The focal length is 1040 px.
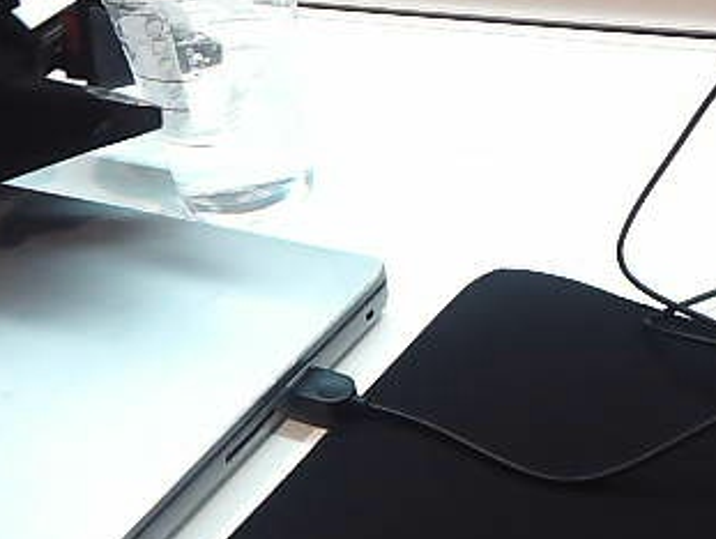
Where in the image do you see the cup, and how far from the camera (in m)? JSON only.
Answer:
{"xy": [201, 61], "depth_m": 0.442}

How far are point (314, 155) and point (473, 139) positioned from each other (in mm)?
83

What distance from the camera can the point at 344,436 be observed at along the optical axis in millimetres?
339

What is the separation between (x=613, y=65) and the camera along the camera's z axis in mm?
585

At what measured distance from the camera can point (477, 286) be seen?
40.1 cm

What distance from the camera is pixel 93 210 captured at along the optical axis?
0.47 meters

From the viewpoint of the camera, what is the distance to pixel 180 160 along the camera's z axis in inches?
18.88

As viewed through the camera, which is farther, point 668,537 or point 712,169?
point 712,169

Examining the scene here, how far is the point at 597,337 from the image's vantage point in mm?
363

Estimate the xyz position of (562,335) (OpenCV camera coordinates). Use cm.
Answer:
(7.2, 2.3, 36.7)

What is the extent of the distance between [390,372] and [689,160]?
202 mm

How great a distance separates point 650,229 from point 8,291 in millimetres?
261

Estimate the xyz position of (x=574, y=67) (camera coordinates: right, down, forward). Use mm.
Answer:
(124, -116, 590)

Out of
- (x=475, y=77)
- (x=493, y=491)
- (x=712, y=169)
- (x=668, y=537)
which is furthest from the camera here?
(x=475, y=77)

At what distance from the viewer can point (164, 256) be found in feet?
1.41

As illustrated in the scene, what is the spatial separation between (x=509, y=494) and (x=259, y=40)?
0.753ft

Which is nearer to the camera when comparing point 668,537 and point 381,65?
point 668,537

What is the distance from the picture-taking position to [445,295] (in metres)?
0.41
